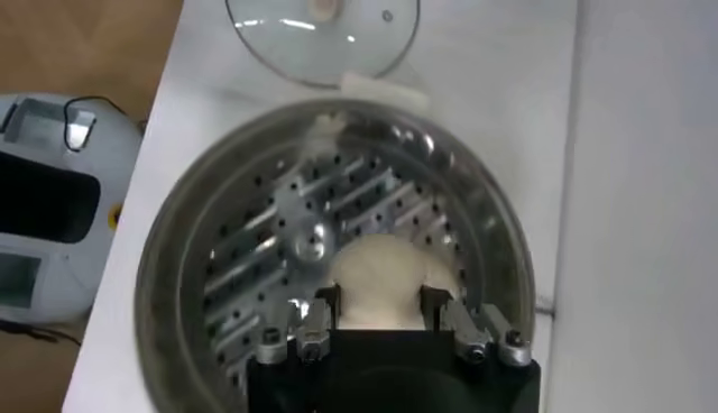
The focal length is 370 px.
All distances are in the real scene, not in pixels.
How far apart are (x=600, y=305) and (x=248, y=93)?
534mm

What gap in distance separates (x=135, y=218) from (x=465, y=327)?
0.45 metres

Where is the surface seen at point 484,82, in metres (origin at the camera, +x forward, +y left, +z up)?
(0.558, -0.184, 0.191)

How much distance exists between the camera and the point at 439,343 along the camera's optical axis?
15.3 centimetres

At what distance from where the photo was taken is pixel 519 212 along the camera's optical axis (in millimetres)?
536

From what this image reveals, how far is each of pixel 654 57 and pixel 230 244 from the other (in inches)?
21.34

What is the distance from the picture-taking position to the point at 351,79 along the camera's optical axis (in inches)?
12.50

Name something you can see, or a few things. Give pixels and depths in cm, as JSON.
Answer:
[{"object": "perforated steamer floor", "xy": [279, 242], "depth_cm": 33.4}]

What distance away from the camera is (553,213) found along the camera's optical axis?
0.54 meters

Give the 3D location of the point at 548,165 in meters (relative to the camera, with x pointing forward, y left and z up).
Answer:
(0.554, -0.280, 0.064)

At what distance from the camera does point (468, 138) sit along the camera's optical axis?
540 mm

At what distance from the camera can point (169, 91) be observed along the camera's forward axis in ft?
1.61

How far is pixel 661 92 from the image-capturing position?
0.43 meters

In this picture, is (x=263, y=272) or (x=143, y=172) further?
(x=143, y=172)

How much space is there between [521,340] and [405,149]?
0.22 meters

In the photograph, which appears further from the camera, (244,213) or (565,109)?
(565,109)

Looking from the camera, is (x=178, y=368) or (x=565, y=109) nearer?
(x=178, y=368)

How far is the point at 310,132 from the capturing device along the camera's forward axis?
1.073 feet
